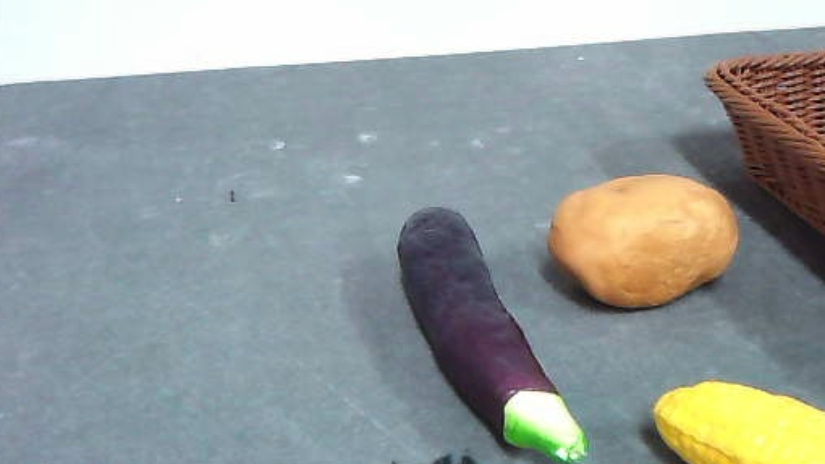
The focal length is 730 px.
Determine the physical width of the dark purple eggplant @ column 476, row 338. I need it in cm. 3.7 cm
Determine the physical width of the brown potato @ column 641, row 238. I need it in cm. 6.2 cm
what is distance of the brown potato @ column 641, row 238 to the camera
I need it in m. 0.332 m
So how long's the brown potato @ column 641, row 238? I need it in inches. 3.5 in
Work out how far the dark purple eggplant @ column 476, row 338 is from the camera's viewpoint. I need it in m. 0.288 m
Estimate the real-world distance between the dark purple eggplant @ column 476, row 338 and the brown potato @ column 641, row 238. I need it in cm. 9.9 cm
